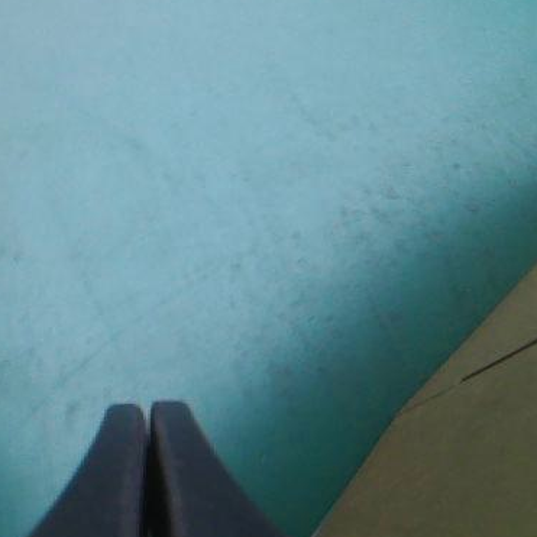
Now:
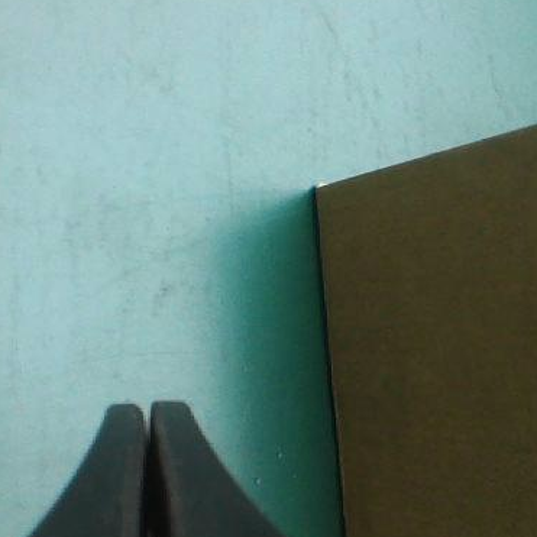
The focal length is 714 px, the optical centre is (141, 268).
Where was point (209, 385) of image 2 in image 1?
hidden
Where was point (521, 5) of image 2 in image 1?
[297, 29]
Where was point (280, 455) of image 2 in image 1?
hidden
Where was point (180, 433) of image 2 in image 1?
on the gripper
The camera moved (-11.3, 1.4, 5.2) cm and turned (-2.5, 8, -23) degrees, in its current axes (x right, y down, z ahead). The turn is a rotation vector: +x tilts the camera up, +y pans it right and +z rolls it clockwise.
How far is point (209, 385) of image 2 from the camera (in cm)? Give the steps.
Match in image 1: hidden, so can't triangulate
Depth: about 27.1 cm
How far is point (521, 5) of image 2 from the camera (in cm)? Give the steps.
Match in image 1: (297, 29)
Lens distortion: too large to triangulate
Depth: about 37.9 cm
